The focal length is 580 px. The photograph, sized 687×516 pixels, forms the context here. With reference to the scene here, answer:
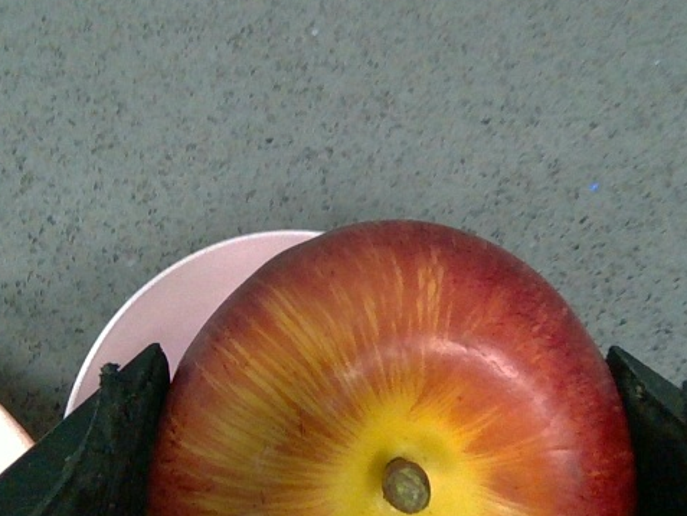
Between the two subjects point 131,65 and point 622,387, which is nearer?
point 622,387

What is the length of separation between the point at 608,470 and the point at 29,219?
201 mm

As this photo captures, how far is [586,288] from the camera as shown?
0.227 meters

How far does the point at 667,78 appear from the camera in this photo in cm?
27.6

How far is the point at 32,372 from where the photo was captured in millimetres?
182

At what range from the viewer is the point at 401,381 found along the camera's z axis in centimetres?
7.4

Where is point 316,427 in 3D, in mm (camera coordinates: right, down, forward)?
(-4, 22, 73)

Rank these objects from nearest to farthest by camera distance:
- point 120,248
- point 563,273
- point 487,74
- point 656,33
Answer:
1. point 120,248
2. point 563,273
3. point 487,74
4. point 656,33

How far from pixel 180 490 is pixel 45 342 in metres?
0.136

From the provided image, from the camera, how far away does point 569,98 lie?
10.34 inches

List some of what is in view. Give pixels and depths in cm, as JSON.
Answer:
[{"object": "apple", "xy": [392, 414], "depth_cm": 7.4}]

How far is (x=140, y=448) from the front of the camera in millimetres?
82

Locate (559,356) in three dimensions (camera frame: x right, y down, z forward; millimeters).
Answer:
(29, 13, 77)

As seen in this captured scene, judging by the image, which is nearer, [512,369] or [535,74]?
[512,369]

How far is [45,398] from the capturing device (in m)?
0.180

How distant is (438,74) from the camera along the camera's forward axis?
0.259 meters

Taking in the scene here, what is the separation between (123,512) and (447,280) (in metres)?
0.055

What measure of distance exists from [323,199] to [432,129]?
6.0 centimetres
